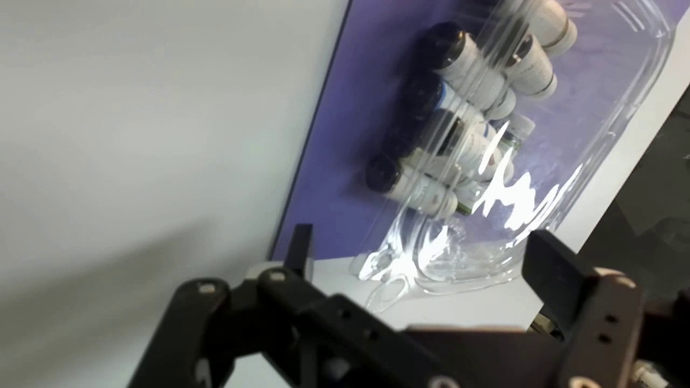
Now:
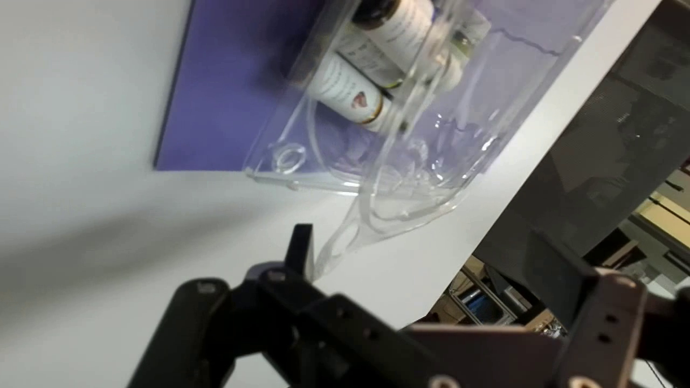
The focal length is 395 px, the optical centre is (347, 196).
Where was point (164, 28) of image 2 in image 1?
[286, 165]
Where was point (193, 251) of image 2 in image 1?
hidden
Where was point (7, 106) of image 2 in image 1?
[183, 231]
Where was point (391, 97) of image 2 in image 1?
[456, 189]
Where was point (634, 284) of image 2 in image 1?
on the gripper
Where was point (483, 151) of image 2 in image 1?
[541, 219]
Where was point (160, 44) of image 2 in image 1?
[283, 176]
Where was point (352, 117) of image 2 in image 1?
[424, 210]
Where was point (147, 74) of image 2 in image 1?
[273, 197]
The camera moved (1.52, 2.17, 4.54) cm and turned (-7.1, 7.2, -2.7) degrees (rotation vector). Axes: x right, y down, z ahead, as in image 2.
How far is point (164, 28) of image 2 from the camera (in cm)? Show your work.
Match in image 1: (286, 165)
Lens distortion: small
Corrected for the turn = (286, 165) rotated by (7.1, -7.2, 2.7) degrees = (235, 109)
Shift in y = 109 − 28 = 81 px
Pixels from centre = 109 − 196 = -87 px
Depth = (focal length × move down − pixels from centre × move ahead) ÷ shift = (395 × 2.17 − (-87) × 4.54) ÷ 81 = (857.15 − (-394.98)) ÷ 81 = 1252.13 ÷ 81 = 15.5 cm
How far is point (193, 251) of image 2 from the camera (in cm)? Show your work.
Match in image 1: hidden, so can't triangulate
Estimated depth ≈ 24.9 cm
